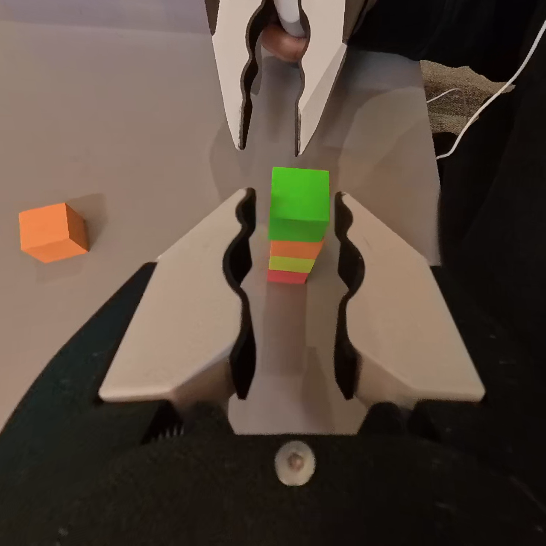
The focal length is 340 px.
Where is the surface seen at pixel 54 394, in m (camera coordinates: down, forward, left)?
(0.021, 0.070, 0.039)

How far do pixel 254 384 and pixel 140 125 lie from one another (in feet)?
0.690

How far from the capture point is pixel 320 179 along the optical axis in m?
0.146

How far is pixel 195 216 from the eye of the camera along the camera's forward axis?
0.248 metres

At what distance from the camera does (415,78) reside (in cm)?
29.5

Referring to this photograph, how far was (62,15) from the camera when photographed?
0.964ft

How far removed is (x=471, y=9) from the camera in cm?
24.9

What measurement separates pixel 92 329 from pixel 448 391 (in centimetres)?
7.4

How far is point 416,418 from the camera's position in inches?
2.61

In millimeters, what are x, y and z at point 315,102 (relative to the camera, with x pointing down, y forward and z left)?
(-96, 179, -24)

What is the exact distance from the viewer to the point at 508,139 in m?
0.209

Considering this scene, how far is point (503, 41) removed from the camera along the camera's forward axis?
26.8cm

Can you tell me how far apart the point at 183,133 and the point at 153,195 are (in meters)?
0.058

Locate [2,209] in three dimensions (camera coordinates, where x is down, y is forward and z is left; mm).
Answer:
(-45, 243, 179)

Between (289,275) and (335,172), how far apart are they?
0.327 ft

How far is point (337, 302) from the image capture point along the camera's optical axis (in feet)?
0.771
